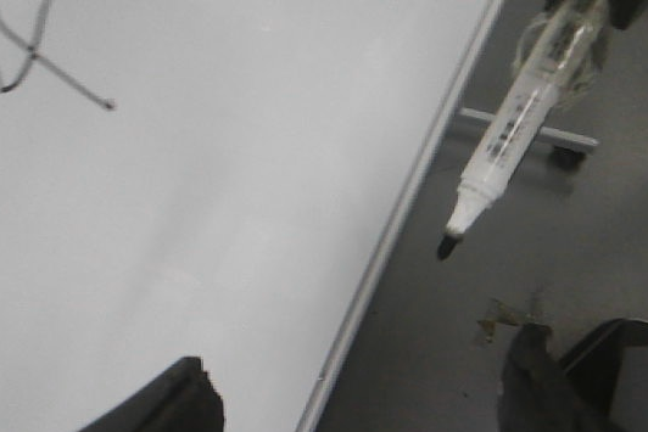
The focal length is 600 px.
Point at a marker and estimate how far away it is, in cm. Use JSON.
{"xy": [560, 51], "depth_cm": 19.0}
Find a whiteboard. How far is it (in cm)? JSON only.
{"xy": [214, 219], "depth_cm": 39.2}
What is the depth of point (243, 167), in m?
0.403
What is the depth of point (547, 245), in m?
1.116
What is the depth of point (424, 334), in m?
1.093
